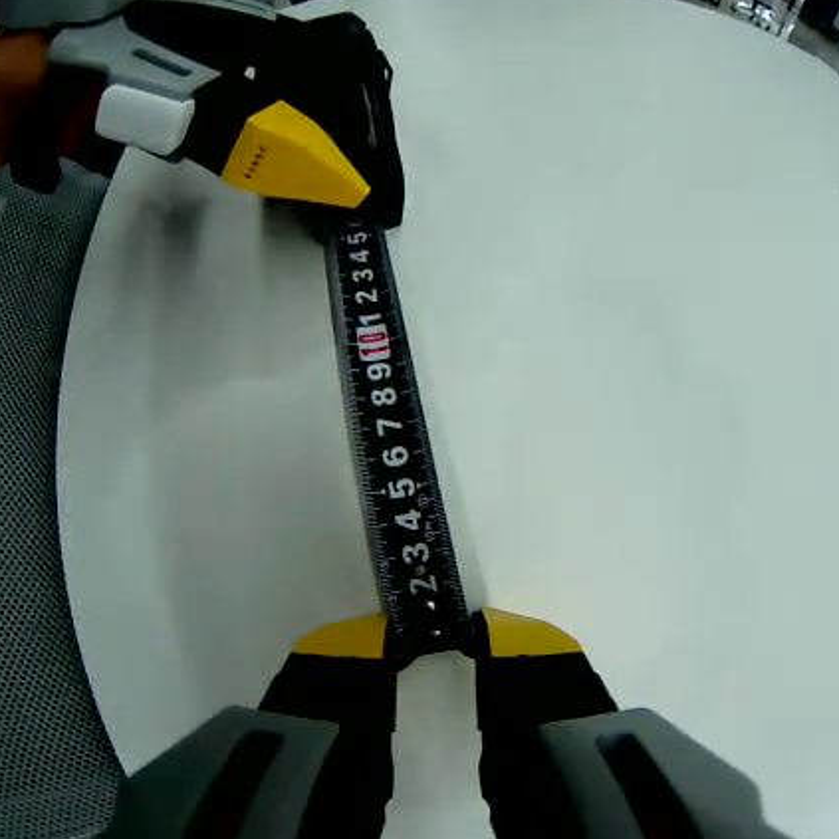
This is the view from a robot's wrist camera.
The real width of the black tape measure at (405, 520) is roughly 2.2 cm.
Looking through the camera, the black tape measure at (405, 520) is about 11.9 cm away.
